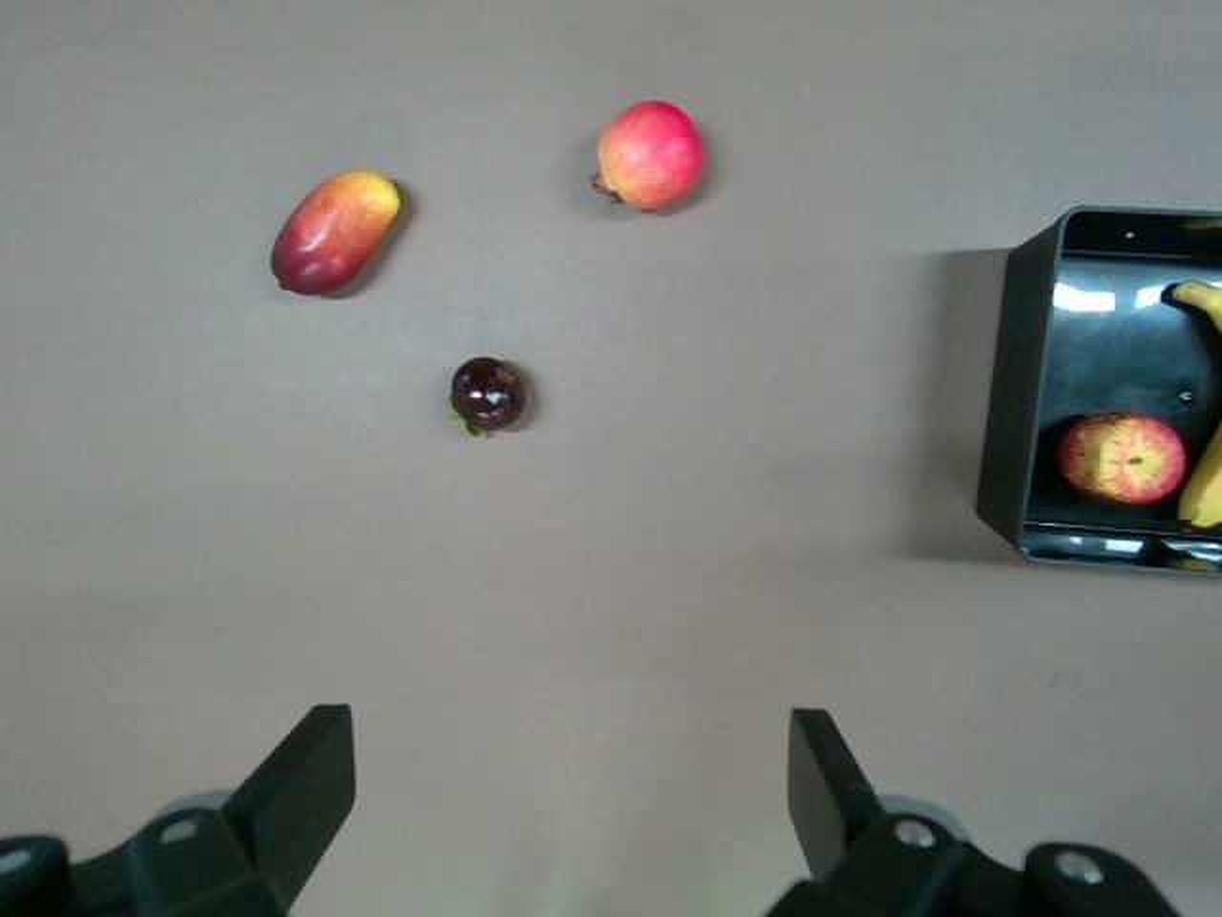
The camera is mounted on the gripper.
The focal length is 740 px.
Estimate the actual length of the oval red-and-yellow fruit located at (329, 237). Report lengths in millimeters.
116 mm.
